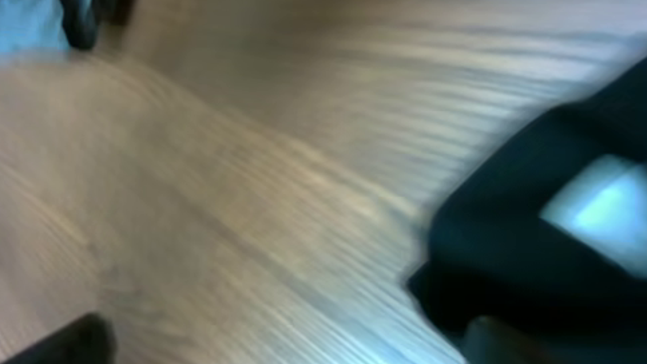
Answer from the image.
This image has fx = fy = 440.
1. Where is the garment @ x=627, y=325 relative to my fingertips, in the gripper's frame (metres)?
right: 0.135 metres, then down: 0.054 metres, then forward: 0.061 metres
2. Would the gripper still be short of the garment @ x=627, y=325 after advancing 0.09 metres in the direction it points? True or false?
false
